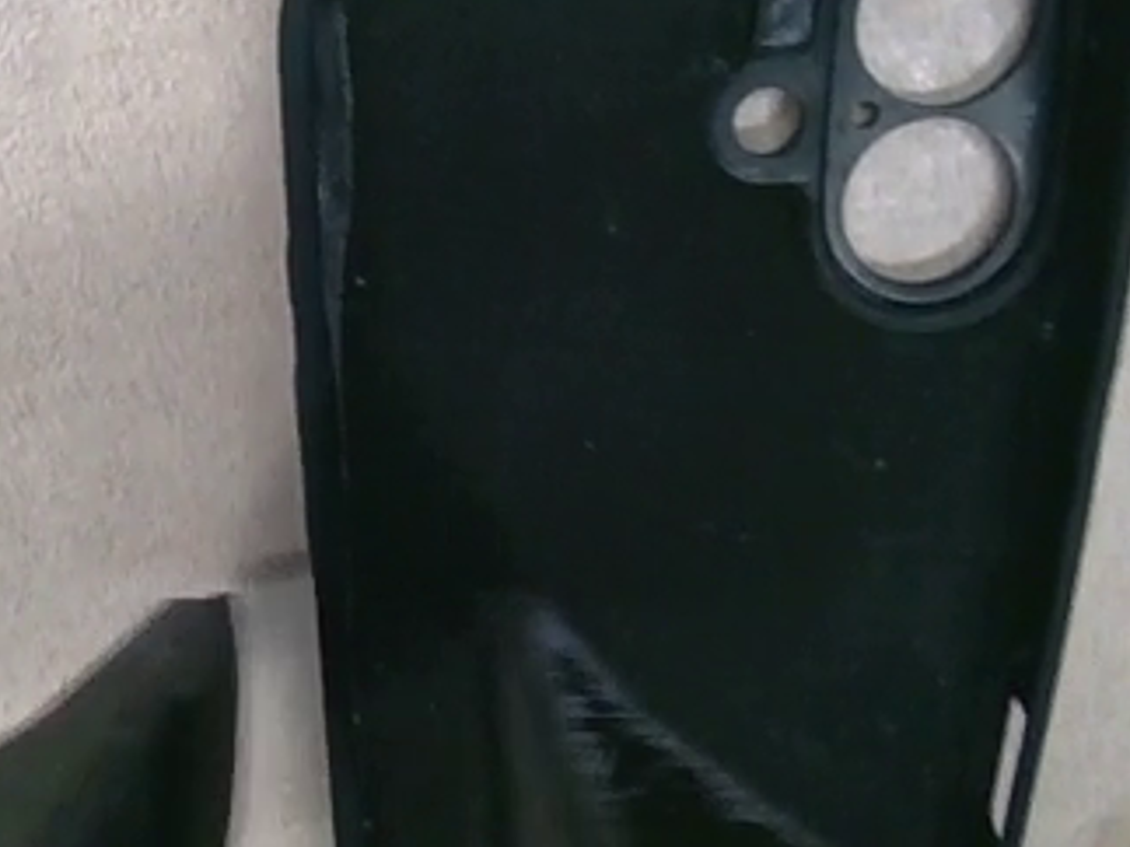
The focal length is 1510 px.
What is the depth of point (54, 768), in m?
0.096
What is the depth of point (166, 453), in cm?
15.2
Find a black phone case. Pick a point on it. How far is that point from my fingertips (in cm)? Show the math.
Where the fingertips would meet: pixel (359, 623), depth: about 14.8 cm
Black phone case: pixel (718, 449), depth: about 15.2 cm
Forward = object depth - fingertip depth = 15.2 - 14.8 = 0.4 cm
Right of the fingertips: about 3.6 cm
Down from the fingertips: about -1.7 cm
Distance = sqrt(forward^2 + right^2 + down^2) = sqrt(0.4^2 + 3.6^2 + (-1.7)^2) = 4.0 cm
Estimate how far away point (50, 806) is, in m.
0.089
